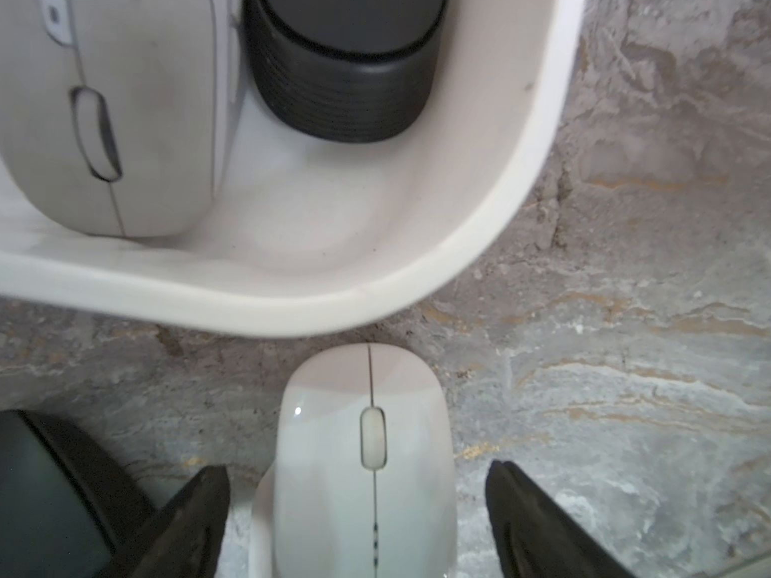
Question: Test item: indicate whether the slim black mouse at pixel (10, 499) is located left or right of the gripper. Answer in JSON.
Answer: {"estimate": "left"}

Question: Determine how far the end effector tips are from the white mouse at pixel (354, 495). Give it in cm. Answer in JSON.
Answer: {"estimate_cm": 1.0}

